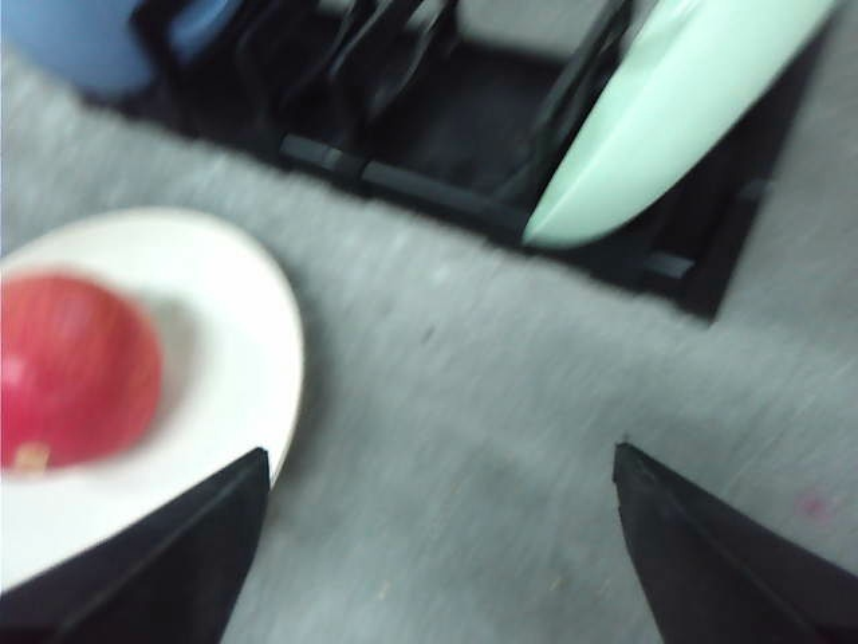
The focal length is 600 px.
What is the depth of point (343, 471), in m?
0.244
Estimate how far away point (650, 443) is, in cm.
23.0
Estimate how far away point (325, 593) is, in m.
0.222
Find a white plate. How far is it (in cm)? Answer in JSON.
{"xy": [219, 301], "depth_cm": 29.7}
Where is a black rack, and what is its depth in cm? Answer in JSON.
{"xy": [426, 117], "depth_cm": 32.8}
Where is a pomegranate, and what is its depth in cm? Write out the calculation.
Position in the image: (82, 352)
Endpoints: (81, 278), (81, 460)
Size in pixels = 460 - 278 = 182 px
True size ≈ 7.0 cm
Distance from the camera = focal length * true size / size in pixels = 600 * 7.0 / 182 = 23.1 cm
